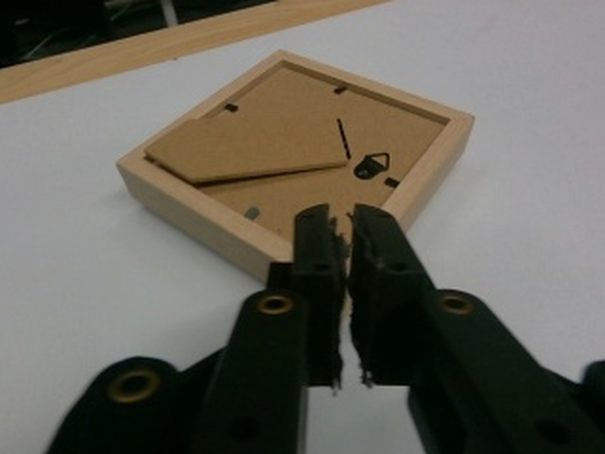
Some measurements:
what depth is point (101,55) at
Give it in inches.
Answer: Roughly 14 inches.
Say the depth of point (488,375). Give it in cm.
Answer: Depth: 6 centimeters.
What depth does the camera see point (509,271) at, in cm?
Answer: 18 centimeters from the camera.
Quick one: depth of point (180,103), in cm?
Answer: Close to 26 centimeters.
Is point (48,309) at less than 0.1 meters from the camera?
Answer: No.
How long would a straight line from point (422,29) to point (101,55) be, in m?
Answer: Looks like 0.26 meters.
